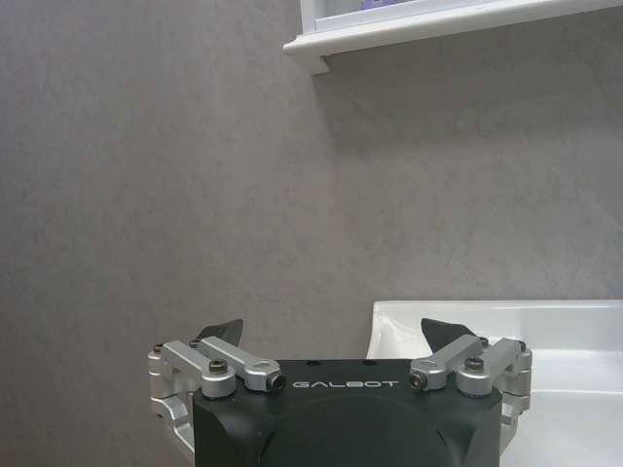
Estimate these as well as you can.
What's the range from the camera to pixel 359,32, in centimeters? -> Close to 42.2cm.
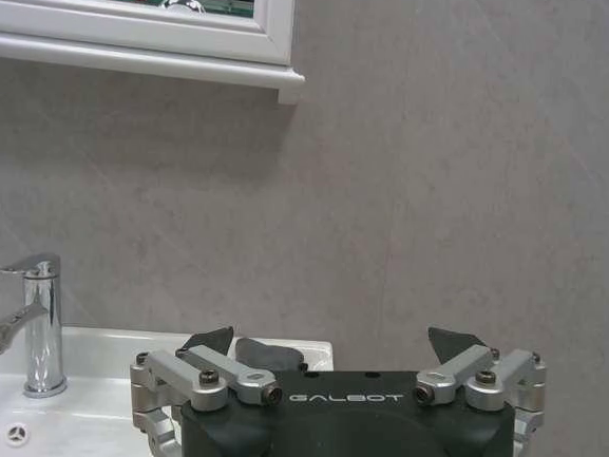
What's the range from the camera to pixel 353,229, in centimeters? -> Close to 66.8cm.
